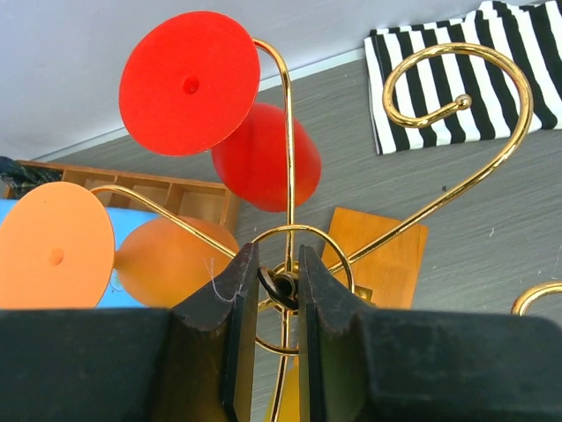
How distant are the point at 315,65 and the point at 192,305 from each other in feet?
1.73

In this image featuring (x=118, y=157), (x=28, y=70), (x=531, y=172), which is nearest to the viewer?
(x=28, y=70)

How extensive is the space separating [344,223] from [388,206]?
7.1 centimetres

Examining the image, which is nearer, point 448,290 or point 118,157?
point 448,290

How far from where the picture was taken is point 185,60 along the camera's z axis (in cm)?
16.4

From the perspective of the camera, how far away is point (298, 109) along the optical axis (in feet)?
1.73

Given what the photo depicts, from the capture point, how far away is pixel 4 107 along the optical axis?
467mm

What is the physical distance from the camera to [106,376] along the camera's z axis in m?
0.03

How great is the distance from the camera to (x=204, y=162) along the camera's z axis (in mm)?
528

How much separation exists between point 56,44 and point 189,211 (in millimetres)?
257

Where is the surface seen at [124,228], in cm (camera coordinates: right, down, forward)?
(-19.5, 2.1, 42.9)

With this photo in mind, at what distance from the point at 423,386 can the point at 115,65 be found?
52.3 centimetres

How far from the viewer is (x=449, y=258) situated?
45.0 cm

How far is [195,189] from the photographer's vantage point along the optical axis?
492 mm

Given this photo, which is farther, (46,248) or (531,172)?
(531,172)

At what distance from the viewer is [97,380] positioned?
0.099 ft

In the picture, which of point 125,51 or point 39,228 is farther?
point 125,51

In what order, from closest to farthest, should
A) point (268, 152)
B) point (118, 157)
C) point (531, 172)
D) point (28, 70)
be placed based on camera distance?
point (268, 152) → point (28, 70) → point (531, 172) → point (118, 157)

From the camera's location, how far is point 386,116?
1.628 ft

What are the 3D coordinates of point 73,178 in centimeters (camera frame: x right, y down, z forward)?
(-30.9, -4.8, 51.1)

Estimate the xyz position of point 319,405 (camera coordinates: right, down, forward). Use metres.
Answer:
(0.008, 0.038, 0.066)

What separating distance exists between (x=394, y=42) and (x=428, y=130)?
0.15 metres

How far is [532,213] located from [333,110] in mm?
303
